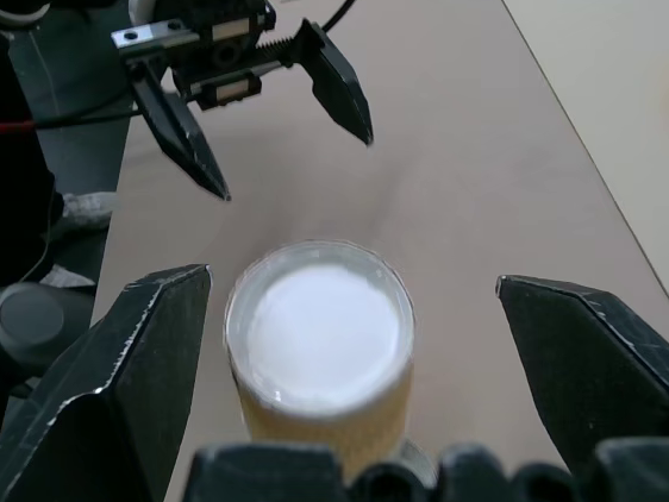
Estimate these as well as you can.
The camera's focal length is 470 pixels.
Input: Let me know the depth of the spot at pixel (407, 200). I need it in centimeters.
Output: Approximately 35.9 centimeters.
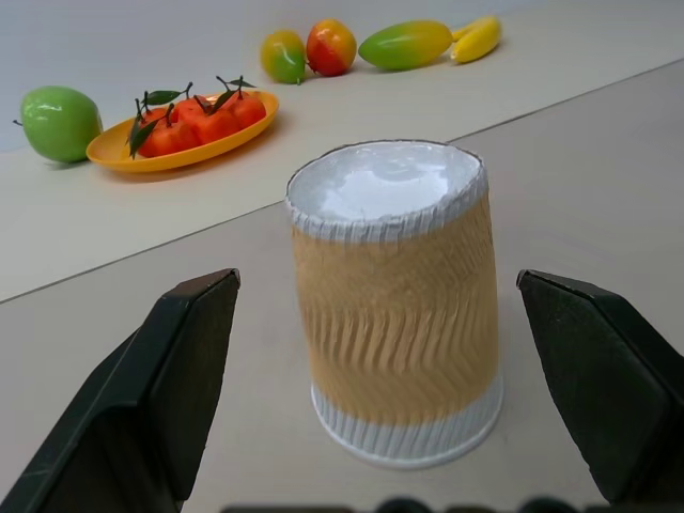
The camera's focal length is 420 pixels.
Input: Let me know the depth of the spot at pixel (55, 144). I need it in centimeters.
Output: Approximately 41.6 centimeters.
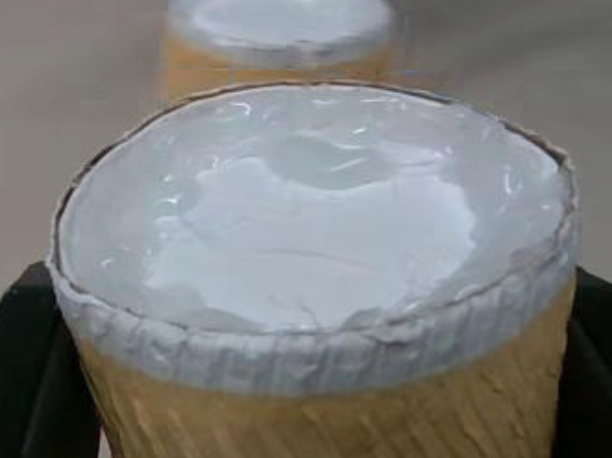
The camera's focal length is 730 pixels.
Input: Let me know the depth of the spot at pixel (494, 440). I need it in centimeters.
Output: Approximately 6.4 centimeters.
